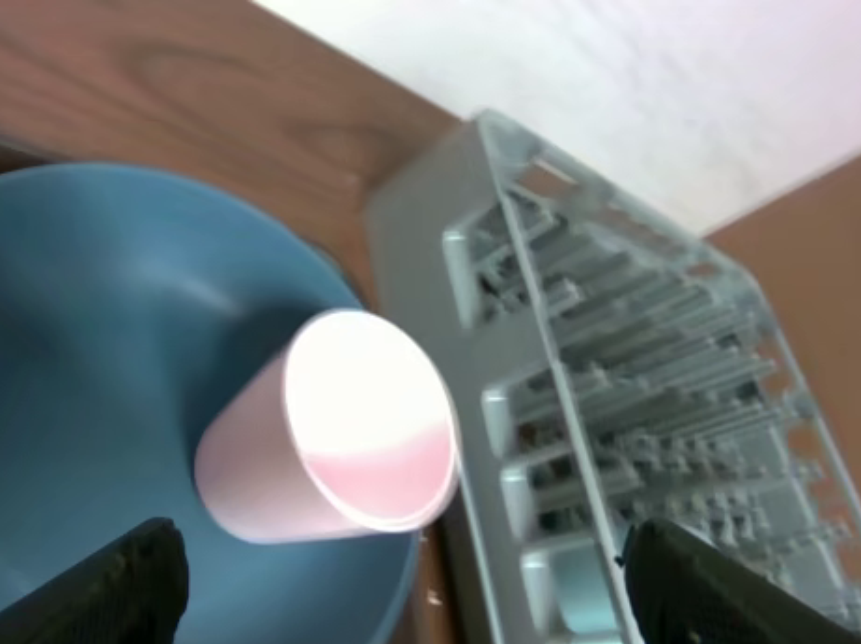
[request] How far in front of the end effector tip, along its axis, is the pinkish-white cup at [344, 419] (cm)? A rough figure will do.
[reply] 13 centimetres
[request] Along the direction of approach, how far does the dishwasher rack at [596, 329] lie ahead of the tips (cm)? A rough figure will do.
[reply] 30 centimetres
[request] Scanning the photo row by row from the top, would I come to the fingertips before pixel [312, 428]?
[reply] No
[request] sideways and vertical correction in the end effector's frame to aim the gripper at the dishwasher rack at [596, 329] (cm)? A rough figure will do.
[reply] Right: 13 centimetres / down: 10 centimetres
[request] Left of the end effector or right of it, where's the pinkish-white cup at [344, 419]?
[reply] Left
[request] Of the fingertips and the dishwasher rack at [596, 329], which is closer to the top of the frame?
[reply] The dishwasher rack at [596, 329]
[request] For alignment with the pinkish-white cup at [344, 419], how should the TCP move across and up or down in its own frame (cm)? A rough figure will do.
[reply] Left: 2 centimetres / down: 6 centimetres
